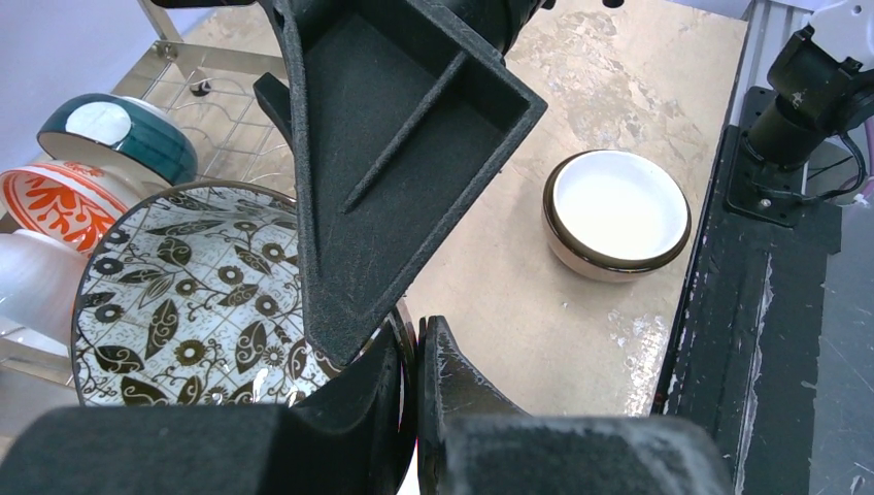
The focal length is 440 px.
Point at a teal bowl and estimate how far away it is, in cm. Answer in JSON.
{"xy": [104, 129], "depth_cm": 33.5}
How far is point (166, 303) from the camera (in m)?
0.148
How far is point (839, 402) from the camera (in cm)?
36.4
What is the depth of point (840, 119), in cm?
39.1
